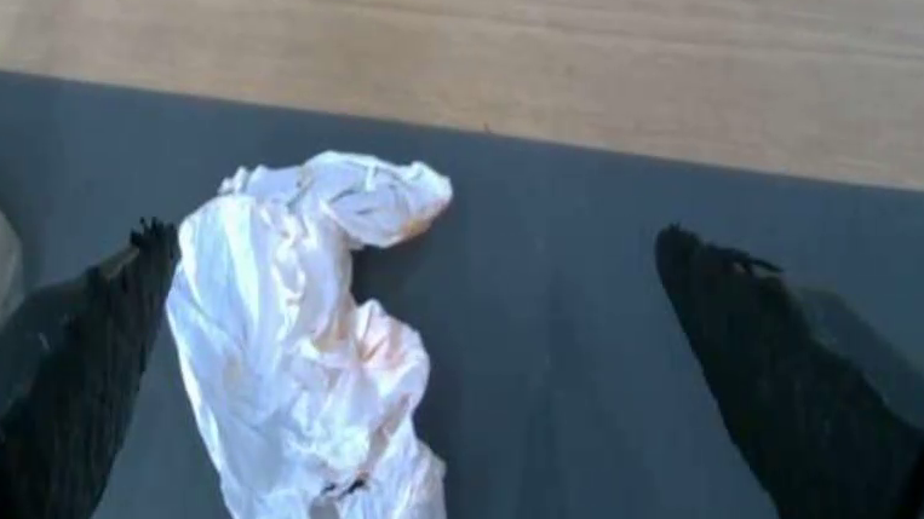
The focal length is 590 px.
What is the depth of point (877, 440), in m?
0.074
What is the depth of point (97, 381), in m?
0.091
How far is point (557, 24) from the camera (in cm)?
21.0
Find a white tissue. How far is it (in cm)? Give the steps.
Pixel: (305, 380)
Edge pixels: (185, 388), (422, 392)
Size in pixels = sqrt((422 - 185)^2 + (392 - 388)^2) = 237 px
Real size ≈ 5.6 cm
Depth = focal length * real size / size in pixels = 590 * 5.6 / 237 = 13.9 cm
